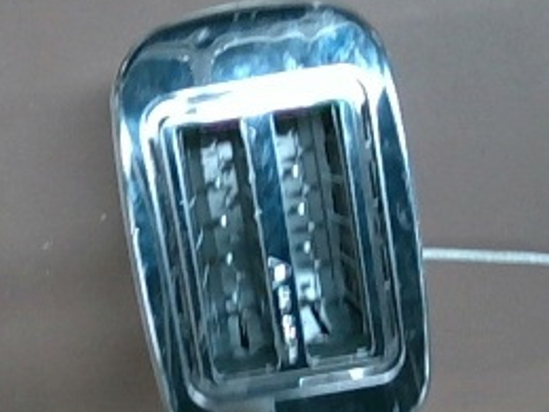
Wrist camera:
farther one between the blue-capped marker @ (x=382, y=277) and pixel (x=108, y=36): blue-capped marker not found
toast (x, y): not in this picture
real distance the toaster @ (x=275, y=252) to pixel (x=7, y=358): 11 in
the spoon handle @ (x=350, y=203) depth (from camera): no spoon handle visible
